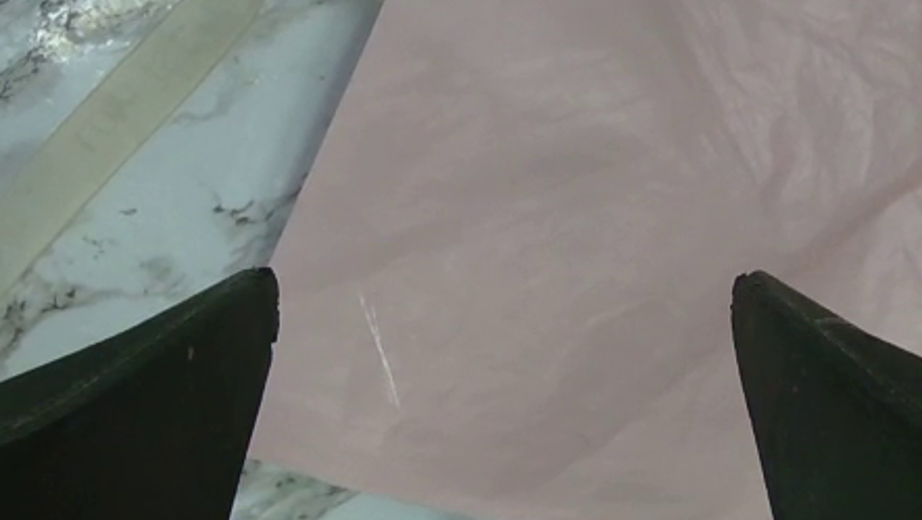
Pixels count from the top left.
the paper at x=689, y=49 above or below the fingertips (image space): above
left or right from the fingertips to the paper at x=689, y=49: right
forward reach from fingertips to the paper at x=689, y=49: 19.1cm
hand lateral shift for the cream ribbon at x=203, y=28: 11.6cm left
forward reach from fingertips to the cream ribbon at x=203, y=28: 15.5cm
